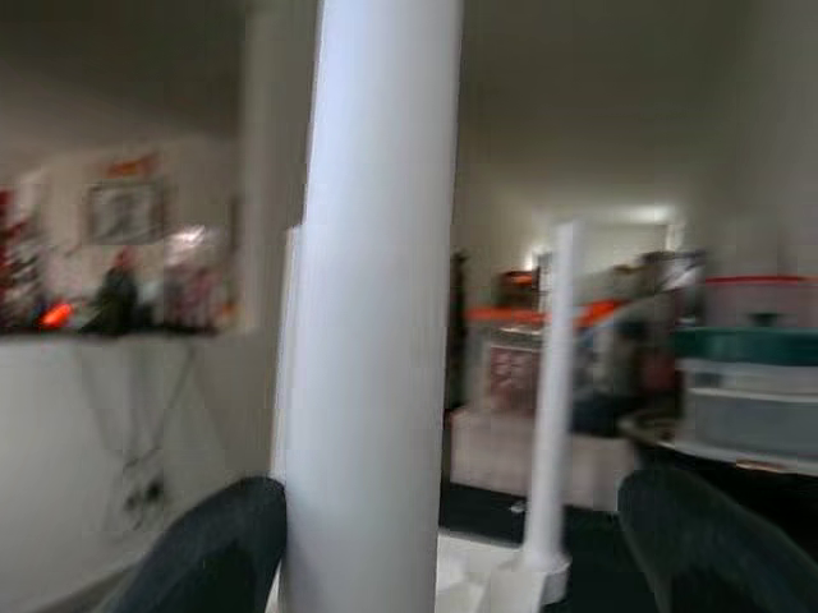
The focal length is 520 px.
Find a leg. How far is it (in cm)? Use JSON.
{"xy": [371, 308], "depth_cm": 8.4}
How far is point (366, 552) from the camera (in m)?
0.084
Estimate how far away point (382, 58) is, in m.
0.085
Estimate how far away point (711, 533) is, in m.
0.074
